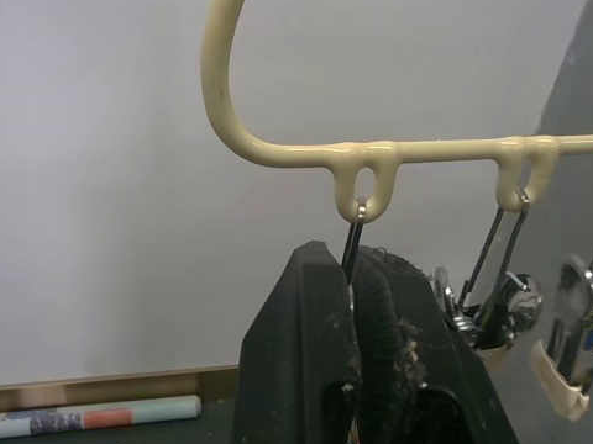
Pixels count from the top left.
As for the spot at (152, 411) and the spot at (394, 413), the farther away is the spot at (152, 411).
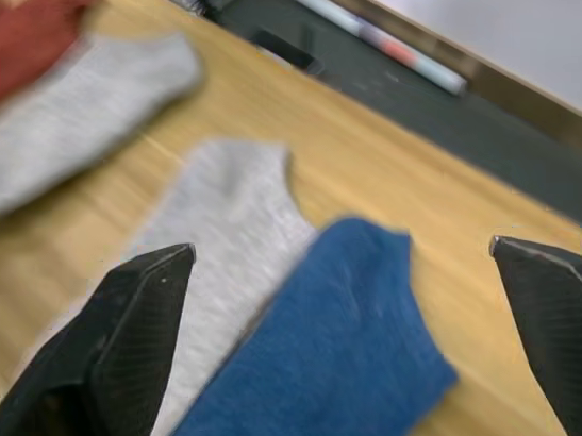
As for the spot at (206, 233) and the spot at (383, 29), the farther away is the spot at (383, 29).
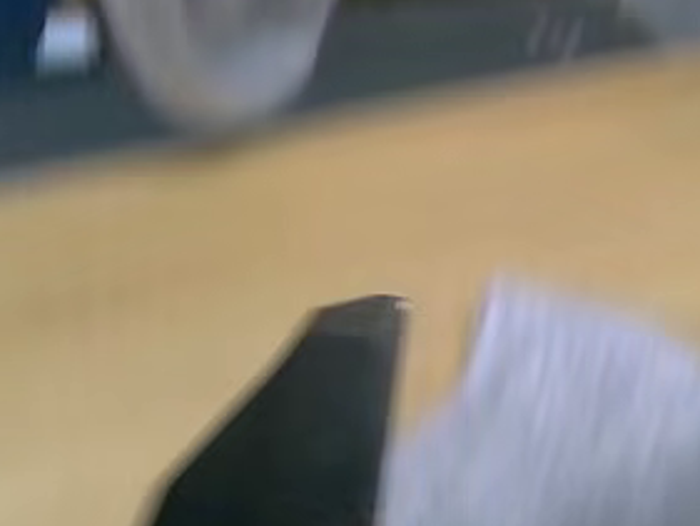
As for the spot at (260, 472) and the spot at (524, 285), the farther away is the spot at (524, 285).
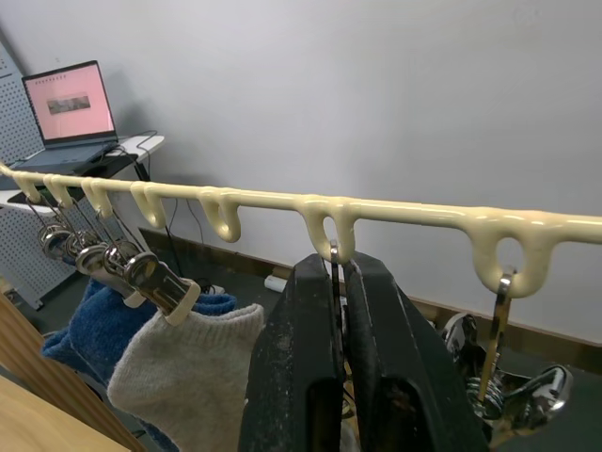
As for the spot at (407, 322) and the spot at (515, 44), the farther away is the spot at (515, 44).
